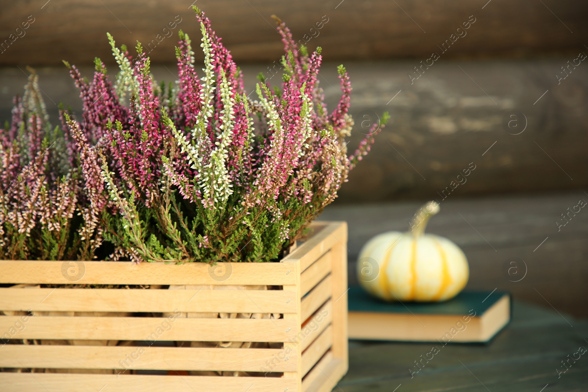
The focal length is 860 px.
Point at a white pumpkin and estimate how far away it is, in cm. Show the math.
Location: (413, 264)
Edge pixels: (358, 266), (466, 261)
Size in pixels = √((466 − 358)² + (266 − 261)²) = 108 px
True size ≈ 9.8 cm
Depth = focal length × true size ÷ size in pixels = 860 × 9.8 ÷ 108 = 78.0 cm
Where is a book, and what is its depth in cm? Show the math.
Location: (429, 318)
Edge pixels: (348, 319), (510, 317)
Size in pixels = √((510 − 348)² + (319 − 317)²) = 162 px
True size ≈ 14.1 cm
Depth = focal length × true size ÷ size in pixels = 860 × 14.1 ÷ 162 = 74.9 cm
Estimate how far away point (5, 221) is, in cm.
58.6
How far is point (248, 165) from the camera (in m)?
0.570
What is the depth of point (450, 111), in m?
0.924
